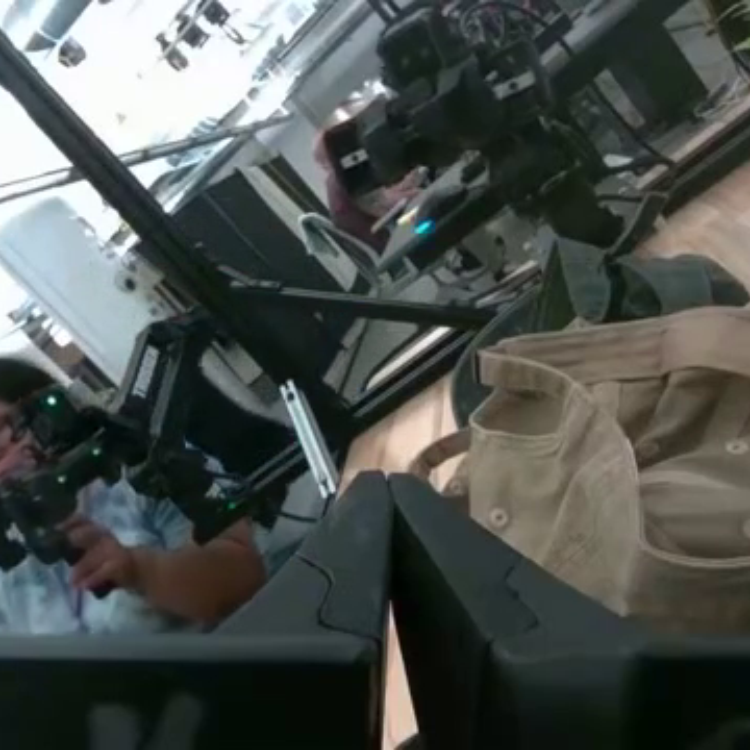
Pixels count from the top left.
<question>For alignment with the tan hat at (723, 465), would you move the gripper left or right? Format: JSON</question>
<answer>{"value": "right"}</answer>
